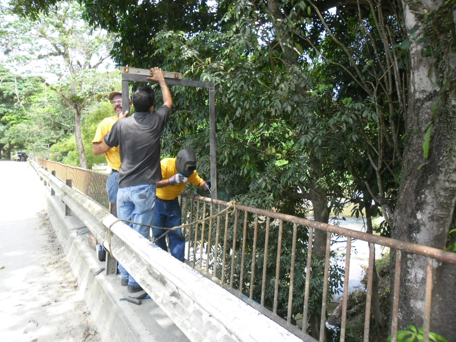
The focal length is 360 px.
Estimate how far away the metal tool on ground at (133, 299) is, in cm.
314.8
